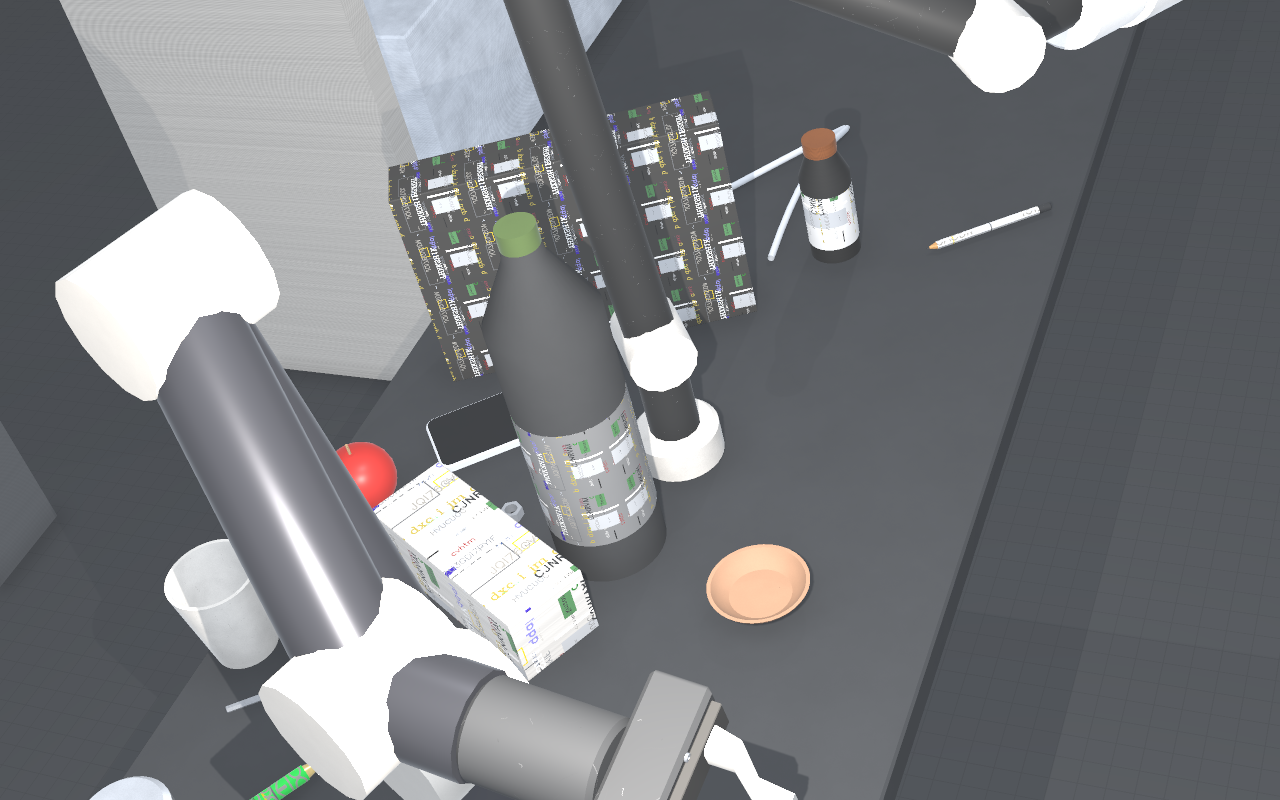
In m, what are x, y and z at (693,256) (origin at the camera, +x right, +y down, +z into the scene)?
(0.046, -0.124, 1.523)

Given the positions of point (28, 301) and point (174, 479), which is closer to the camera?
point (174, 479)

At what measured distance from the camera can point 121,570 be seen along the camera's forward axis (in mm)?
2599

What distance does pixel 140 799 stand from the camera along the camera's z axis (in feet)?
3.72

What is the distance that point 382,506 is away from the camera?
1384 millimetres

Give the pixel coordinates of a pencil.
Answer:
(991,226)

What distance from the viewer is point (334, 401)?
279.3 cm

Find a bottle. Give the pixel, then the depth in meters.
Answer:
[828, 199], 1.552 meters

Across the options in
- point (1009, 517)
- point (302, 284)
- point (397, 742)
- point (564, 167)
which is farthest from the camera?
point (302, 284)

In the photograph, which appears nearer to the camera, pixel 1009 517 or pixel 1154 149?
pixel 1009 517

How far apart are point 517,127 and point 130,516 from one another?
3.334 feet

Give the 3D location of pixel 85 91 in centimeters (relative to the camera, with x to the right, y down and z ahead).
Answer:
(-117.6, -65.4, 375.0)

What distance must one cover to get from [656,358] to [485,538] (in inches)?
7.39

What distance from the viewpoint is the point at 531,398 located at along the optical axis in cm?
124.2

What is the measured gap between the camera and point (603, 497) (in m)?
1.30

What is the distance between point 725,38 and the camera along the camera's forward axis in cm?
193.1

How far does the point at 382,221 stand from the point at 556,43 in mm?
1413

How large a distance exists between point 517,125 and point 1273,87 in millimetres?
1299

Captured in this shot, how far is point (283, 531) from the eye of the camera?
3.093 feet
